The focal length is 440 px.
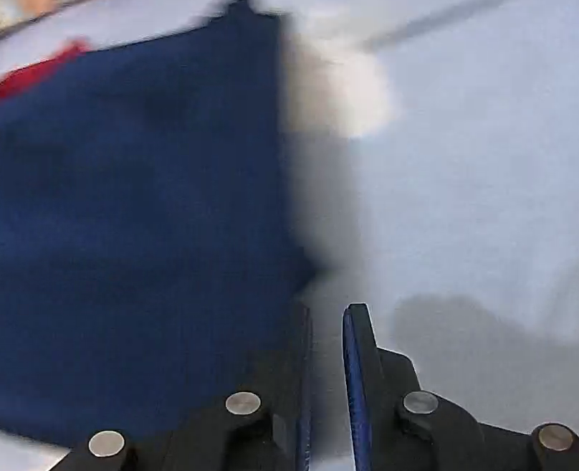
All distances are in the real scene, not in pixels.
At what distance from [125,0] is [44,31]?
150 millimetres

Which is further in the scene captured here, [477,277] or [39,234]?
[39,234]

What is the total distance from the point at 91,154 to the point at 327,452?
0.644 ft

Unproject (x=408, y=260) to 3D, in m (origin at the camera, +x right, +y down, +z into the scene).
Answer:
(0.046, 0.010, 0.167)

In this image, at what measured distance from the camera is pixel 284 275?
165 millimetres

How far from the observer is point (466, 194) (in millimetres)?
175

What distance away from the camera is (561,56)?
20.2 centimetres

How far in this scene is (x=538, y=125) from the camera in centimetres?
18.2

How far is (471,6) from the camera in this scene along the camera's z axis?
9.76 inches

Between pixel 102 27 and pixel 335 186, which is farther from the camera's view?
pixel 102 27

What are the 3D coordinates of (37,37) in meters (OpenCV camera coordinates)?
(-0.356, -0.263, 0.494)

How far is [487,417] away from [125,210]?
0.18m

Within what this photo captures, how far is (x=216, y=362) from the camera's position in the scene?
0.15m

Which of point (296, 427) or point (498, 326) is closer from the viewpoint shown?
point (296, 427)

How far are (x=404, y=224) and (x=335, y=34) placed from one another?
0.513 feet

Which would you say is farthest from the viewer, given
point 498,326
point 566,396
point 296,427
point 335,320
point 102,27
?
point 102,27

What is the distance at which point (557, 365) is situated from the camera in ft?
0.41

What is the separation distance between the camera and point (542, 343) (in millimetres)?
132

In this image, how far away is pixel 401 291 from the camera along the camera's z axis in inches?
6.32

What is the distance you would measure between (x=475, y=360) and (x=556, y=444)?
0.08 metres

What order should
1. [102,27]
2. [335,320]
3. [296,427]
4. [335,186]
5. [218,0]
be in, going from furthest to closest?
1. [102,27]
2. [218,0]
3. [335,186]
4. [335,320]
5. [296,427]

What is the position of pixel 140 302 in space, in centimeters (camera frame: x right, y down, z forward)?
(-6.2, 2.8, 17.5)

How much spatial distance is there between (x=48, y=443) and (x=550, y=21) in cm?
36.5
